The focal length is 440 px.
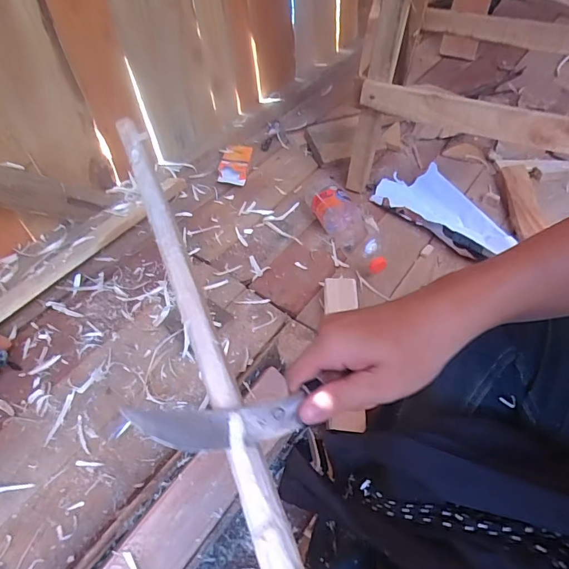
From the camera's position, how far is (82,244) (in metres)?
0.667

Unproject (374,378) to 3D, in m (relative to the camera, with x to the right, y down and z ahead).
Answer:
(0.056, 0.058, 0.271)

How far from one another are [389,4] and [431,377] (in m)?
0.575

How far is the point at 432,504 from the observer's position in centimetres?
34.8

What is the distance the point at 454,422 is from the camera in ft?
1.224

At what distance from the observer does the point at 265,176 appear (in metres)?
0.872

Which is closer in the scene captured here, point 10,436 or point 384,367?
point 384,367

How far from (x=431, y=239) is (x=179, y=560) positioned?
0.605 metres

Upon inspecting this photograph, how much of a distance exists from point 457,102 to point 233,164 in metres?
0.416

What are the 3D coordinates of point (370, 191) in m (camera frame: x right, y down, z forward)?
(0.170, -0.183, 0.863)

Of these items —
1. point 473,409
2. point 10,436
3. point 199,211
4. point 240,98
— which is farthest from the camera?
point 240,98

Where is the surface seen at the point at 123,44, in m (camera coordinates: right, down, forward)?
(-0.250, -0.374, 0.682)

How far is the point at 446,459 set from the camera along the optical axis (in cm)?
34.2

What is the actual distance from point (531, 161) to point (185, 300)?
0.863 m

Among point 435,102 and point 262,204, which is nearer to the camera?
point 435,102

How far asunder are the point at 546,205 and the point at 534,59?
637 mm

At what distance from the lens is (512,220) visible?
0.777 metres

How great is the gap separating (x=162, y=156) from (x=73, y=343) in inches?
15.85

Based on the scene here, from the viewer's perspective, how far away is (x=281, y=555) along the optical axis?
23.0 centimetres

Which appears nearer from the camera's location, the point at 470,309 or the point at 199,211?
the point at 470,309

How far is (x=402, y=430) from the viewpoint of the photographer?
36.6 cm

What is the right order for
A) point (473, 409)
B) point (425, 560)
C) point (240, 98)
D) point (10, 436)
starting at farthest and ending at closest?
point (240, 98) → point (10, 436) → point (473, 409) → point (425, 560)

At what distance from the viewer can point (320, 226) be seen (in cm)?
77.7
